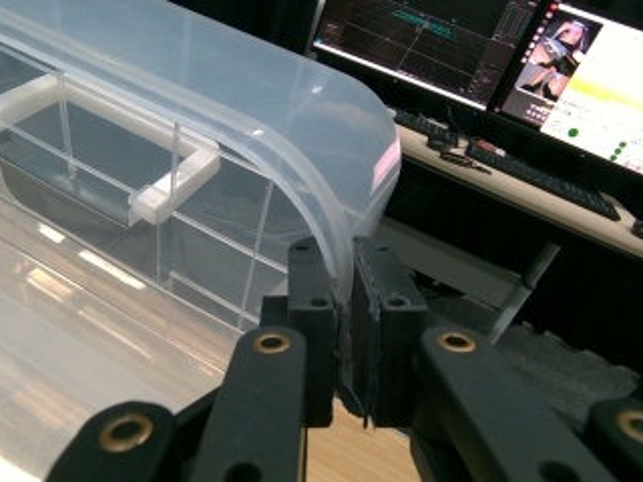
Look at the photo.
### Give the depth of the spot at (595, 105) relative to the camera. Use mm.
1314 millimetres.

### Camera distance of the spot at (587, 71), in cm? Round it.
129 centimetres.

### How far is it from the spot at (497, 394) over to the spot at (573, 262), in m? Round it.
2.14 metres.

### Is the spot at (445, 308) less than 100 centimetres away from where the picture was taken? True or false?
False.

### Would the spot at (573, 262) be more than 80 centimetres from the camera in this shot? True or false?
True.

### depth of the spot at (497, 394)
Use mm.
62 millimetres.

